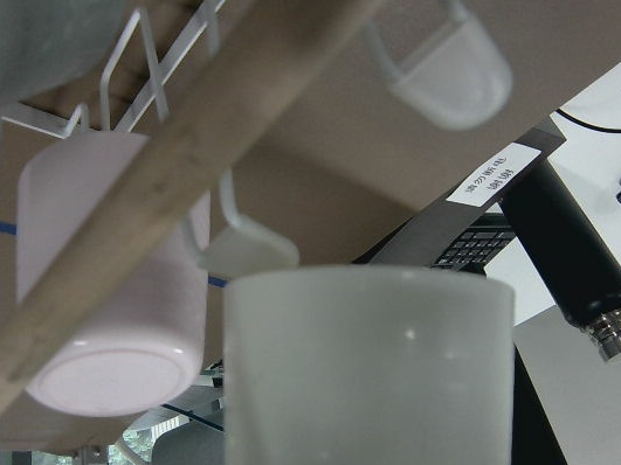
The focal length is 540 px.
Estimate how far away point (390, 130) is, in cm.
35.4
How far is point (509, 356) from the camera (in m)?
0.11
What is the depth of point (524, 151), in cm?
47.4
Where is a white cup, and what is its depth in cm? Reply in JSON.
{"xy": [368, 386], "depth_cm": 9.2}
